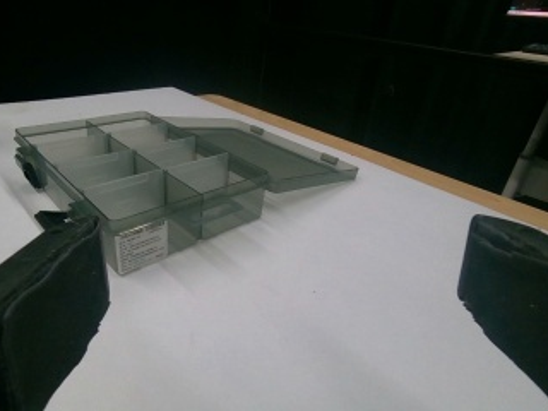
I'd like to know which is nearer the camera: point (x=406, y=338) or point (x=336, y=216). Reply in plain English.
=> The nearer one is point (x=406, y=338).
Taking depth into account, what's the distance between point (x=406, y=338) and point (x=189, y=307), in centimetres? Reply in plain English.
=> It comes to 12.6 centimeters.
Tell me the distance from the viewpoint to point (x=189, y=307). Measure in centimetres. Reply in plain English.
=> It's about 21.2 centimeters away.
